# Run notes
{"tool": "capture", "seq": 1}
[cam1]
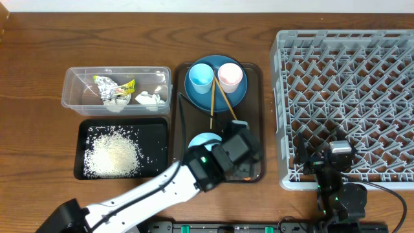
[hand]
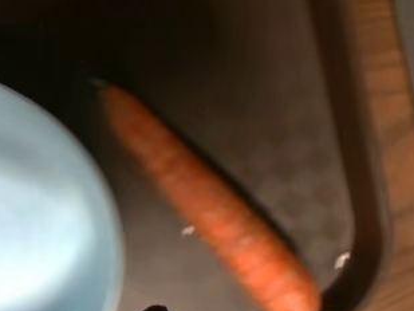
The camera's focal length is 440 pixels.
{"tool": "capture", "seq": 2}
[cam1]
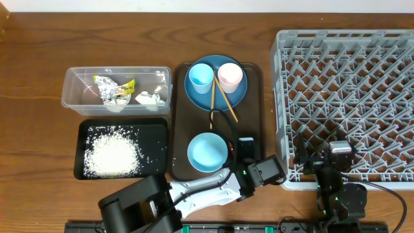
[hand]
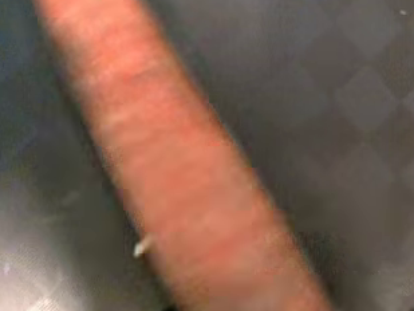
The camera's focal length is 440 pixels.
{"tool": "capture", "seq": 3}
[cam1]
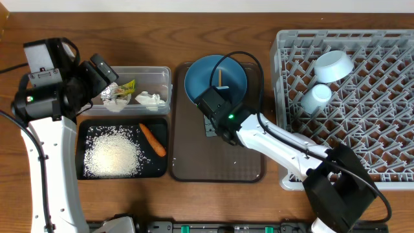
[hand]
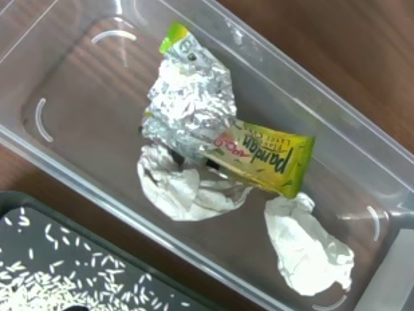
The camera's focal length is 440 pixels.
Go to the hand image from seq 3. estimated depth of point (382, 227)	36.3 cm
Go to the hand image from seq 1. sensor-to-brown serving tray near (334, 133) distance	20.8 cm
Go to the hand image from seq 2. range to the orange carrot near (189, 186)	7.9 cm
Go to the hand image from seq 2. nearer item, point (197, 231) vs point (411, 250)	point (197, 231)
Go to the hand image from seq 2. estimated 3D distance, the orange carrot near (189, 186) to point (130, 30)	3.0 cm
